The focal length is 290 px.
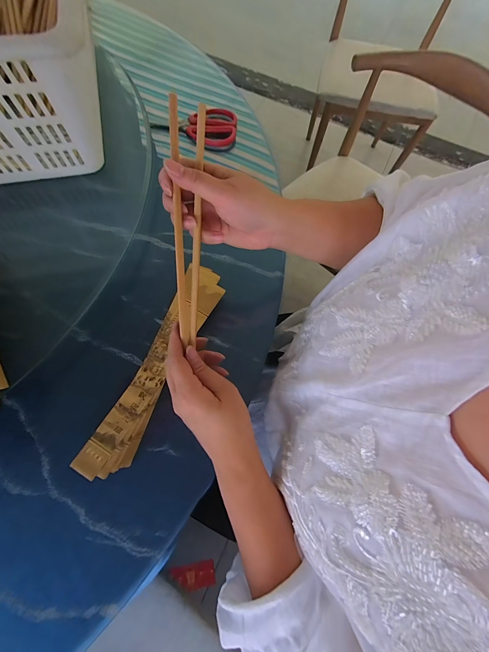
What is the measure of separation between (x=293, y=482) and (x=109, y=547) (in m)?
0.208

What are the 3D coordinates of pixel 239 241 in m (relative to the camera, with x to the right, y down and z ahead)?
(-0.006, -0.088, 0.299)

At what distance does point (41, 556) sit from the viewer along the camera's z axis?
0.293 m

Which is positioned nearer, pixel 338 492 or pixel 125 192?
pixel 338 492

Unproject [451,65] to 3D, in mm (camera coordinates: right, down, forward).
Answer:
(496, -625, 686)

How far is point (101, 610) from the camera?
10.90 inches

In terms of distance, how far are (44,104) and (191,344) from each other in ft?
1.047

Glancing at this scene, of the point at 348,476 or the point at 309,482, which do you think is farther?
the point at 309,482

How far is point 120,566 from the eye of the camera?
29.0 cm

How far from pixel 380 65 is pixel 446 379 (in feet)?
3.064

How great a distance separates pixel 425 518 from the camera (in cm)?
16.2

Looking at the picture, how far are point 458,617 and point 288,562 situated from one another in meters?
0.144

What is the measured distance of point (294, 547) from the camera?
256 mm

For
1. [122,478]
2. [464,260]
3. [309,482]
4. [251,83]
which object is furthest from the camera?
[251,83]

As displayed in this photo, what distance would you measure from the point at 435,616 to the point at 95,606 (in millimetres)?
304

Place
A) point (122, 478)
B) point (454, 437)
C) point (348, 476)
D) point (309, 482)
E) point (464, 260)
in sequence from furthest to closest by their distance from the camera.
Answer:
point (122, 478) → point (309, 482) → point (348, 476) → point (464, 260) → point (454, 437)

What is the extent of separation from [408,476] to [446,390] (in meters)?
0.059

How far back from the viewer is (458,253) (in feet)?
0.632

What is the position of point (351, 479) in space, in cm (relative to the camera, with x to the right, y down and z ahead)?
(7.9, 11.3, 21.1)

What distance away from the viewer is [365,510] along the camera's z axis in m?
0.190

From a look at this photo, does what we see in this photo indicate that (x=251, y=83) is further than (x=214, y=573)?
Yes

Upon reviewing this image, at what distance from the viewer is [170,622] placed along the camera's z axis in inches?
20.15

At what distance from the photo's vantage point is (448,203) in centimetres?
21.3
